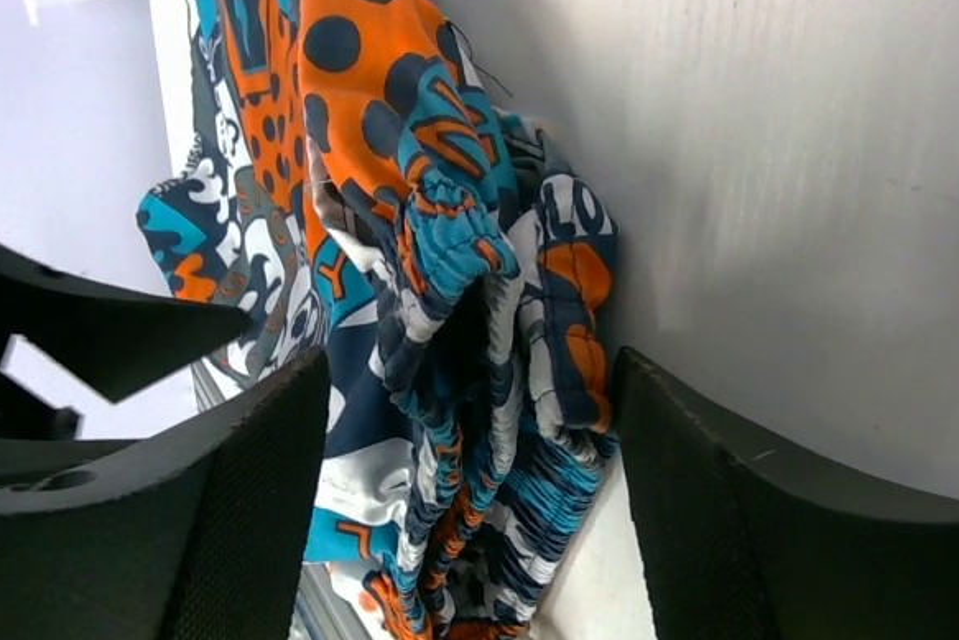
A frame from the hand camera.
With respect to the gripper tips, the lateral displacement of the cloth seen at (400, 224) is 1.1 centimeters to the left.
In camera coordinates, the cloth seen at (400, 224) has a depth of 11.2 centimeters.
